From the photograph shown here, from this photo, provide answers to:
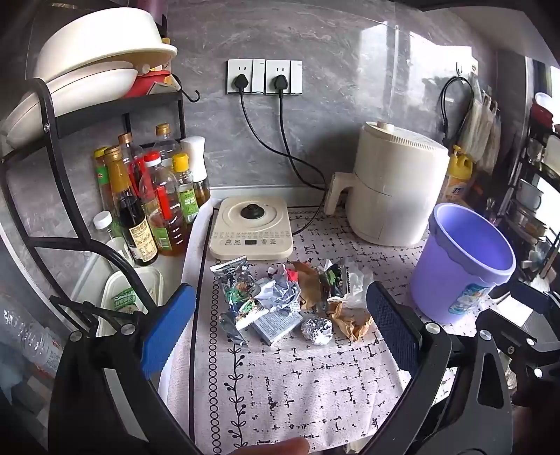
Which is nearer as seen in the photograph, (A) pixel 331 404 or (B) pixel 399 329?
(B) pixel 399 329

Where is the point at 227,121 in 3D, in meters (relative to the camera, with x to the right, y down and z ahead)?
(-0.128, -0.253, 0.477)

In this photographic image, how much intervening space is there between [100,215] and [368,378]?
0.530m

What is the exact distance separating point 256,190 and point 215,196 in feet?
0.382

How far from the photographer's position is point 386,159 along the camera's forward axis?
36.4 centimetres

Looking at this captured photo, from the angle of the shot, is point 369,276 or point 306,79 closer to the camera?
point 369,276

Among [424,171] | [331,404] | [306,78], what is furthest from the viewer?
[306,78]

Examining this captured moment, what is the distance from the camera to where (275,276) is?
306 millimetres

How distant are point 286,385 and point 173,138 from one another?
565mm

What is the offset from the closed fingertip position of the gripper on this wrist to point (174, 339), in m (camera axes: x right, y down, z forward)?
(-0.048, 0.018, -0.050)

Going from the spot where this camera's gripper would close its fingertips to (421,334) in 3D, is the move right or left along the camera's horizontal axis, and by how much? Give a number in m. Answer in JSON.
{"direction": "right", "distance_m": 0.058}

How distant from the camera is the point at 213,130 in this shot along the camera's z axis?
485 millimetres

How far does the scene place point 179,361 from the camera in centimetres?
24.3

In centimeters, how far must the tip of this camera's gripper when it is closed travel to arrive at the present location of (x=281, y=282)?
16.8

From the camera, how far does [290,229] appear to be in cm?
52.0

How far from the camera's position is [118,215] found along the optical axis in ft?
1.054

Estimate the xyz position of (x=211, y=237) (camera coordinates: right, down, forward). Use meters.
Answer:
(-0.143, 0.028, 0.440)

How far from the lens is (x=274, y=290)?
11.27 inches

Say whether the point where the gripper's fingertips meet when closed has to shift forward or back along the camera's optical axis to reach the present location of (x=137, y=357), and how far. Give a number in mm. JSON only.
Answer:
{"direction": "back", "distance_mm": 78}

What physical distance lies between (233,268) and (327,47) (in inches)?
21.13

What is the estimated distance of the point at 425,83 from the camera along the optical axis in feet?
1.431

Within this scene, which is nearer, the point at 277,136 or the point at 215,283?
the point at 215,283

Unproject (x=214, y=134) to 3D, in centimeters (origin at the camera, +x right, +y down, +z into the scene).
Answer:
(-16.3, -22.4, 49.2)

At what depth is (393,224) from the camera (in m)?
0.426

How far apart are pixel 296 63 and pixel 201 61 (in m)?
0.226

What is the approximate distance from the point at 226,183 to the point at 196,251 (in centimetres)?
22.7

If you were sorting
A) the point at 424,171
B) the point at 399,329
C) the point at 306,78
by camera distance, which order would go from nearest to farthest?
the point at 399,329, the point at 424,171, the point at 306,78
